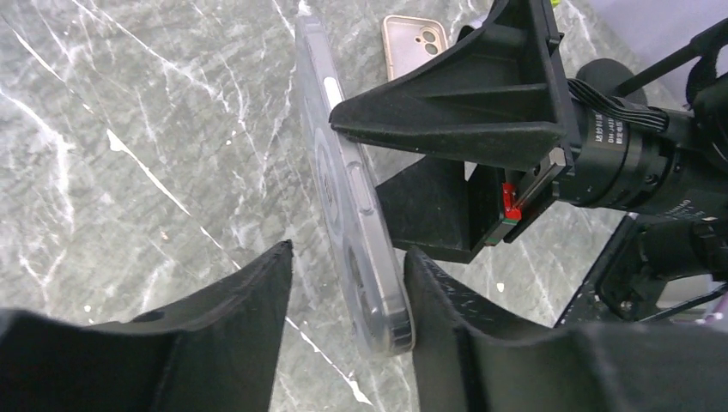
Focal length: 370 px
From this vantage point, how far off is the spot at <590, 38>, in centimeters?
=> 51.8 cm.
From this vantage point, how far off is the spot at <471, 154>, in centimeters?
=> 14.1 cm.
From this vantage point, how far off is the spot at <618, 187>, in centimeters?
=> 18.0 cm.
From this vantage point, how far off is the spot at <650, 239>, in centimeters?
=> 42.3 cm.
